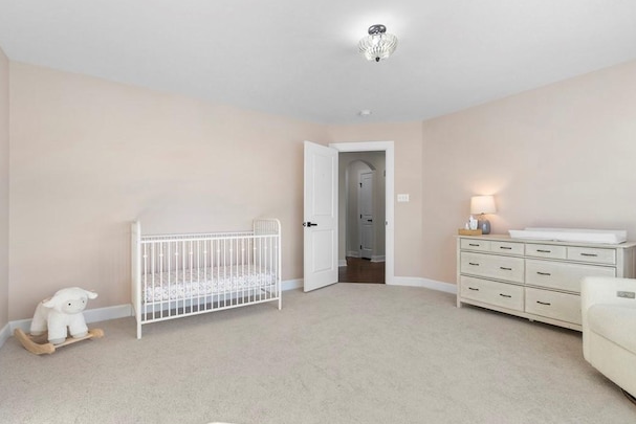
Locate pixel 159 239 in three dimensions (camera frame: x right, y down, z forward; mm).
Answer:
(-1581, 272, 3197)

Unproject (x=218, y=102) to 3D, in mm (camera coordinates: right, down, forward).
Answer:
(-1106, -1224, 3561)

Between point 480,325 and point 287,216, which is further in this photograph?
point 287,216

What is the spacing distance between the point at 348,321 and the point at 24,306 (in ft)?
8.89

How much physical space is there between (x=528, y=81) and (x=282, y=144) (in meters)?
2.69

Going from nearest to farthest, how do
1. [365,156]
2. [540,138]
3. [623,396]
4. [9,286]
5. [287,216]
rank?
[623,396]
[9,286]
[540,138]
[287,216]
[365,156]

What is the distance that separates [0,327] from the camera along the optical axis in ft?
7.74

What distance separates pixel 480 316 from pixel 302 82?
2.79 metres

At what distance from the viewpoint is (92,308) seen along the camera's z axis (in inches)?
114

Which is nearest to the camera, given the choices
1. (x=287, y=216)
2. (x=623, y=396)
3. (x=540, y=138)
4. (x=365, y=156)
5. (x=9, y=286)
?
(x=623, y=396)

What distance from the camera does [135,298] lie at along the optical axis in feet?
8.79

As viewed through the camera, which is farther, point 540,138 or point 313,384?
point 540,138

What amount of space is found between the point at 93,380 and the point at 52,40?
2314 millimetres

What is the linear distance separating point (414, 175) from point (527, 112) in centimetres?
146

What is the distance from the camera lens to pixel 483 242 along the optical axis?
3.16 meters

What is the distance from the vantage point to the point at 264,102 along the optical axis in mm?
3544

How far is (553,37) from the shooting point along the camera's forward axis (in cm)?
219

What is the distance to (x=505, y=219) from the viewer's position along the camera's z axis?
11.2 feet

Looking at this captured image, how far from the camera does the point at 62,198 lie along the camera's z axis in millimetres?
2760

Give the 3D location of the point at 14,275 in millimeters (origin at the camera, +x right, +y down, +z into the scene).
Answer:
(-2456, 517, 2587)

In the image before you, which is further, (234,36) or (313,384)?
(234,36)

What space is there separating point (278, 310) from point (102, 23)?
2.70 meters

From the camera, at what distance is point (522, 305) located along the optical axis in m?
2.85
